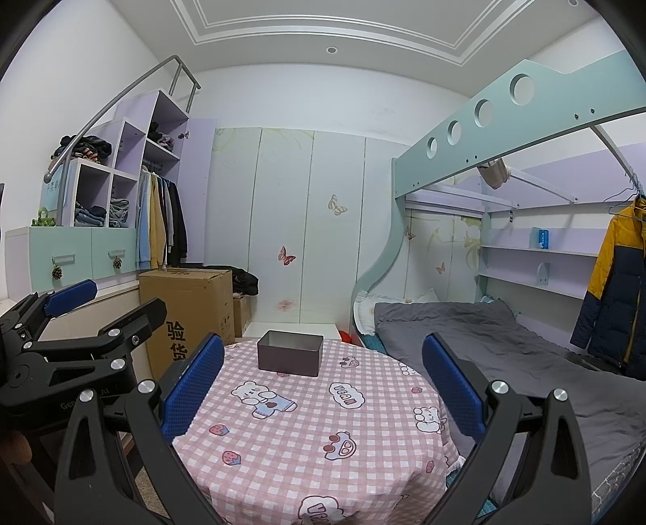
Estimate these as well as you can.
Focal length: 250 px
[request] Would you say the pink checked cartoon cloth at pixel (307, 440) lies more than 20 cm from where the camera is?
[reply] Yes.
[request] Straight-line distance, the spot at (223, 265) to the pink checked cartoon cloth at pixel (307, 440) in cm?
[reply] 157.1 cm.
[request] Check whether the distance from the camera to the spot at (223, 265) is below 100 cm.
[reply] No.
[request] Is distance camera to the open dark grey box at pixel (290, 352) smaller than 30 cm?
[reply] No.
